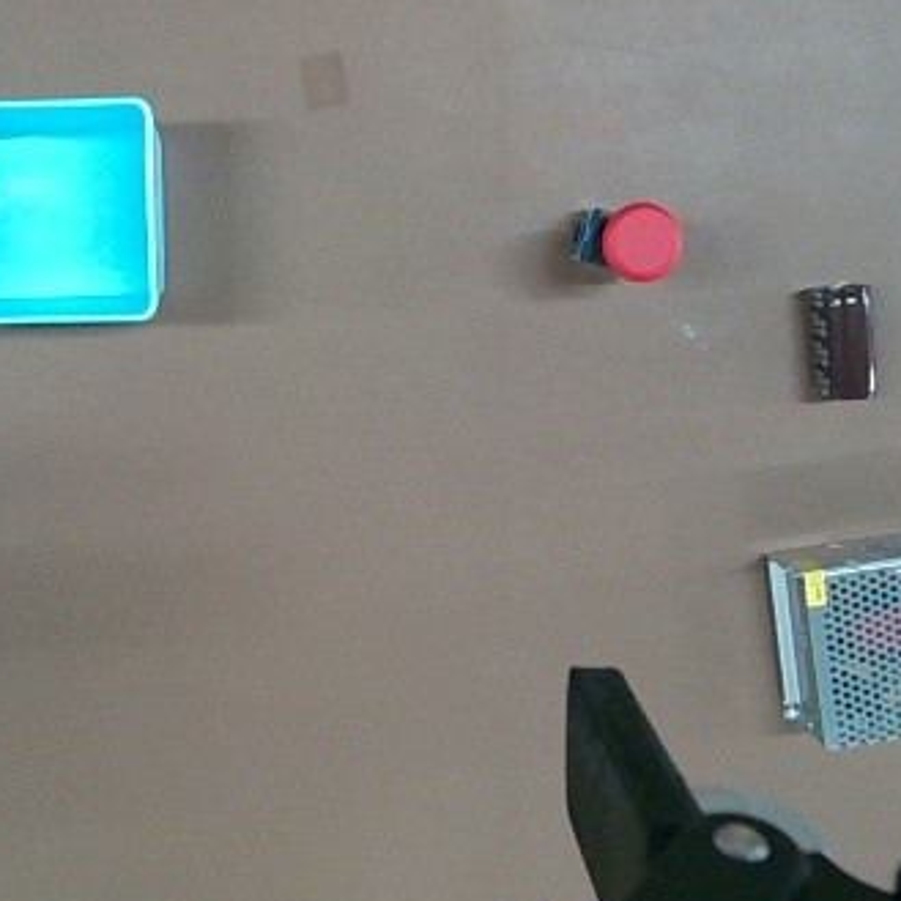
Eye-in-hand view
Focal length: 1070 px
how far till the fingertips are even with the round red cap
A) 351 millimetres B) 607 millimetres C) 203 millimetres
A) 351 millimetres
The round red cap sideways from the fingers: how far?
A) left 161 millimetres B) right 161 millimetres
B) right 161 millimetres
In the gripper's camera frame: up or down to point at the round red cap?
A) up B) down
A) up
